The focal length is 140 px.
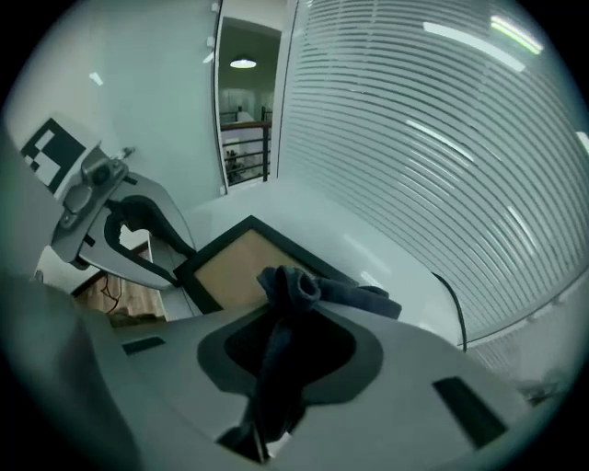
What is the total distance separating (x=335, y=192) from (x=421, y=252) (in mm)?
306

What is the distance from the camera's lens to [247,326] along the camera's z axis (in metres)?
0.06

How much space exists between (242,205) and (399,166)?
351 millimetres

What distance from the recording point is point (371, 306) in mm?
95

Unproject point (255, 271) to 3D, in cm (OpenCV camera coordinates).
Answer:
(-3.9, 4.0, 13.3)

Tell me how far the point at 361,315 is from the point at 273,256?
10.3cm

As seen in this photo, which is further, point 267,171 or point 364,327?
point 267,171

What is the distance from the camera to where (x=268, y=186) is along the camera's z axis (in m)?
0.27

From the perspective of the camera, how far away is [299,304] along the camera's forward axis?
80 mm

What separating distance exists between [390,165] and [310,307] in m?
0.36

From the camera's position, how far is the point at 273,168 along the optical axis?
1.971 feet

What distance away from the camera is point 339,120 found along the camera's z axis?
0.31 meters

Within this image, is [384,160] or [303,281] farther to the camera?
[384,160]

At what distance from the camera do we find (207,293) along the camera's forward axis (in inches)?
4.30

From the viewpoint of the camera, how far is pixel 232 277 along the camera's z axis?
125mm

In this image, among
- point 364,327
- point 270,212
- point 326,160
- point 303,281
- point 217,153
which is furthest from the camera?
point 217,153

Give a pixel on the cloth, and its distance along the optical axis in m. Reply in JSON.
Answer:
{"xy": [294, 292], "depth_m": 0.081}

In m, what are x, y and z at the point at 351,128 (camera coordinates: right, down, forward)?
(0.147, -0.272, 0.298)
